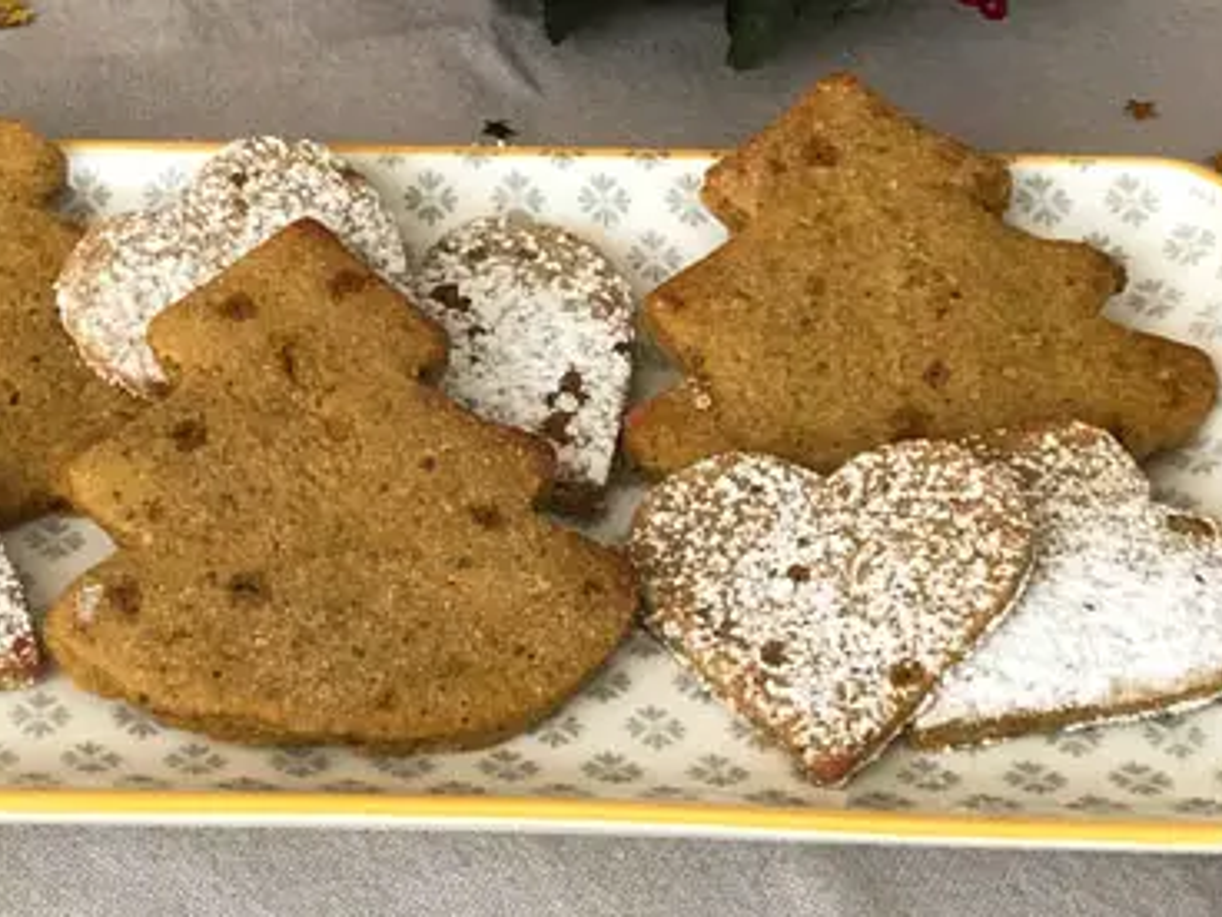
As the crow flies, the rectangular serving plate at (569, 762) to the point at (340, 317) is 9.1 cm.
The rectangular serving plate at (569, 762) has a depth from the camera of 51.0 cm.
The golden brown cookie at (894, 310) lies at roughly 56.2 cm from the camera.
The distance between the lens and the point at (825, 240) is 57.3 cm.
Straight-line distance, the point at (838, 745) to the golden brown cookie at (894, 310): 10.2 cm.
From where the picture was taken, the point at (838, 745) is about 49.9 cm away.
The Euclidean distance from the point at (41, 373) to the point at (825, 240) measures 15.4 cm.
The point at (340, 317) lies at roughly 53.3 cm from the camera.
